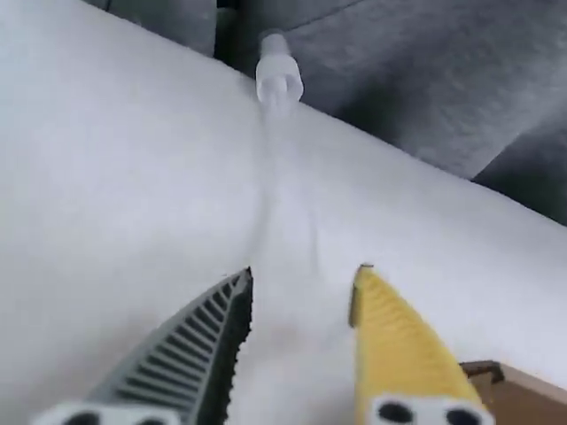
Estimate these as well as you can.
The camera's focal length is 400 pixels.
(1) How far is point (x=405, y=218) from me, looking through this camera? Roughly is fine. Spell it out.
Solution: twenty-two centimetres
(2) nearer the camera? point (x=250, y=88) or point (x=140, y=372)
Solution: point (x=140, y=372)
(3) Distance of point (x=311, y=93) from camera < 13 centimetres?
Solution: no
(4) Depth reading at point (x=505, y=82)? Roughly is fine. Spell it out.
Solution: nineteen centimetres
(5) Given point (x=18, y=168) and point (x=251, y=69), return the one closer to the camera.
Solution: point (x=18, y=168)
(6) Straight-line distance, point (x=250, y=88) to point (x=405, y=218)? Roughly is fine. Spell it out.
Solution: eleven centimetres
